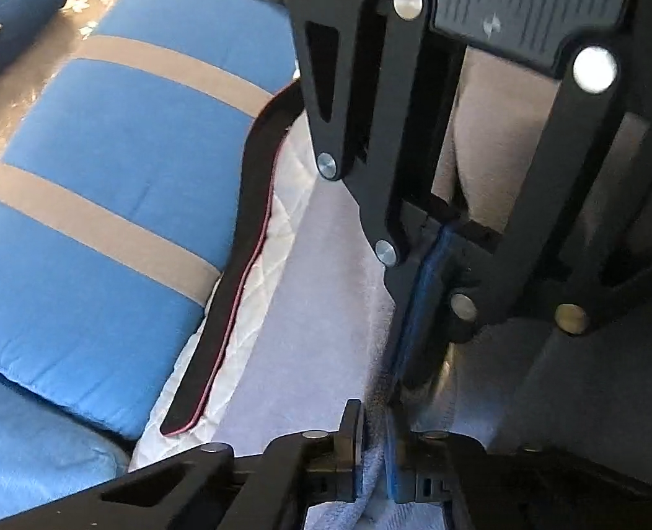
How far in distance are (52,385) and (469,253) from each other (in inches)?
18.64

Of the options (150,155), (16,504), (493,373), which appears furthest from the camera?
(150,155)

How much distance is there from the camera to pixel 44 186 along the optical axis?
0.449 metres

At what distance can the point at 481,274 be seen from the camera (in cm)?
9.8

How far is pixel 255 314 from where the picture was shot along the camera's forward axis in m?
0.384

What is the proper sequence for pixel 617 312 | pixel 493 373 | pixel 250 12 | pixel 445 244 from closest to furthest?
pixel 617 312 → pixel 445 244 → pixel 493 373 → pixel 250 12

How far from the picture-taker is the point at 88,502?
0.066 m

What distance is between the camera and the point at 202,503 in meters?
0.074

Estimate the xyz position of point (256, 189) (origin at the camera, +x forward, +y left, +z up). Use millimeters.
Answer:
(469, 71, 78)

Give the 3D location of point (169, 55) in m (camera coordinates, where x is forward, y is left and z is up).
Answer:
(0.519, 0.201, 0.266)

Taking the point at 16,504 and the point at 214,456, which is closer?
the point at 214,456

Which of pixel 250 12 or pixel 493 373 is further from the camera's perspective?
pixel 250 12

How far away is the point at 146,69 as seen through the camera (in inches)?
19.96

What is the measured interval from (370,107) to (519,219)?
0.153ft

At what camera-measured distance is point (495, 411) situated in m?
0.126

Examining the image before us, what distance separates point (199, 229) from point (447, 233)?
1.376 ft

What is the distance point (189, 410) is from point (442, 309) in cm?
31.5

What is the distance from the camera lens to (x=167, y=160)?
48.8 cm

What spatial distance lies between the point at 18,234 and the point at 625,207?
21.21 inches

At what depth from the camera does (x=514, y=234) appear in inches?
3.29

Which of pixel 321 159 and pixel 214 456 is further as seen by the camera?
pixel 321 159

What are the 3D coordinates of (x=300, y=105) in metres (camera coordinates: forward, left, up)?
(0.517, 0.032, 0.186)

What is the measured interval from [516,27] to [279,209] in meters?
0.383
